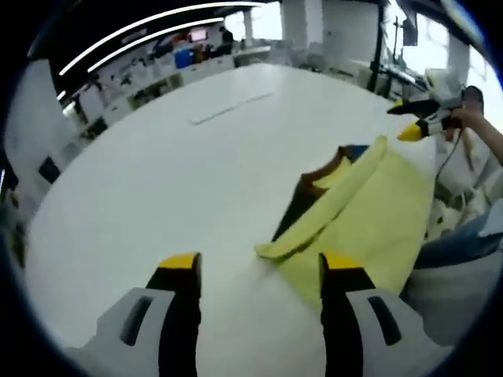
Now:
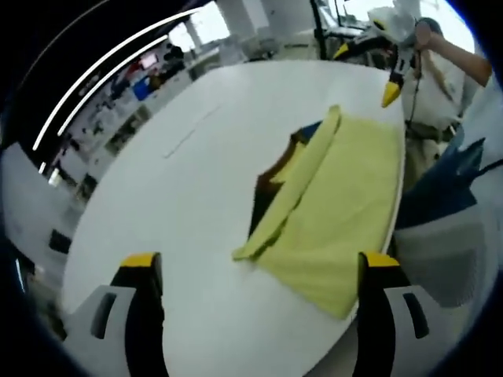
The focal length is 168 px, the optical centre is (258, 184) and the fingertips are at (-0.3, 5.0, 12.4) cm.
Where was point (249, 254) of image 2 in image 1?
[278, 255]
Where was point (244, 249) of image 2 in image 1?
[270, 248]
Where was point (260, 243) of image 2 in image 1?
[292, 246]
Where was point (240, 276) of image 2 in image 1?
[257, 276]
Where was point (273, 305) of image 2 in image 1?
[284, 319]
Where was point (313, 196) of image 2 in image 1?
[352, 213]
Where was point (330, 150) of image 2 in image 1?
[373, 175]
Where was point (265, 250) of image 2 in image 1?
[293, 254]
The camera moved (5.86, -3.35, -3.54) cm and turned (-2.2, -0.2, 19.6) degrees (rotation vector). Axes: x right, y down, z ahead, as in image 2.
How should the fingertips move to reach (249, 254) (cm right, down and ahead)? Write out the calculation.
Same point in image 1: (278, 255)
Lens distortion: small
Without the rotation = (278, 255) rotated by (2.2, 0.2, -19.6) degrees = (300, 237)
Parallax in x = 300 - 249 = 51 px
Pixels from centre = 300 - 258 = 42 px
Depth = (focal length * move right - pixels from centre * move ahead) / parallax = (168 * 5.86 - 42 * (-3.54)) / 51 = (984.48 - (-148.68)) / 51 = 1133.16 / 51 = 22.2 cm
Right of the camera ≈ -1.2 cm
Down from the camera ≈ 9.9 cm
From the fingertips = (right, down, depth) - fingertips = (-1.2, 9.9, 22.2) - (-0.3, 5.0, 12.4) = (-0.9, 4.9, 9.8) cm
Between the fingers? no
